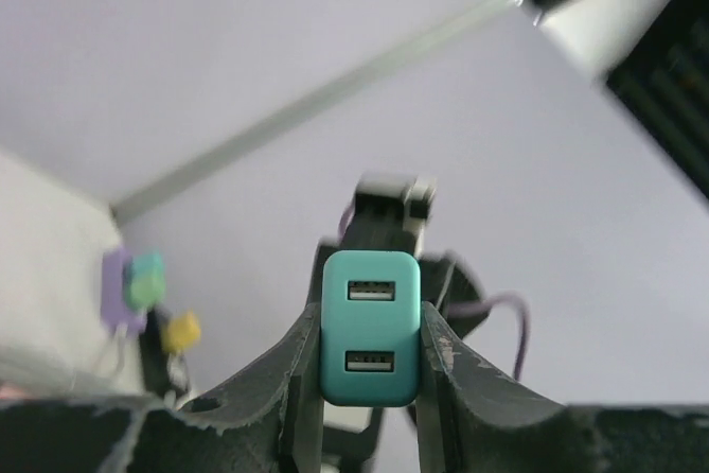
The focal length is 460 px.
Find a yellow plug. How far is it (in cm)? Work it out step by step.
Location: (181, 334)
Endpoints: (162, 342), (198, 324)
Size in pixels = √((198 − 162)² + (342 − 324)²) = 40 px
True size ≈ 5.2 cm
Depth = focal length × true size / size in pixels = 460 × 5.2 / 40 = 59.8 cm
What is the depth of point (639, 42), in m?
2.883
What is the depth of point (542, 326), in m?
0.780
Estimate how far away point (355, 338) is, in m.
0.113
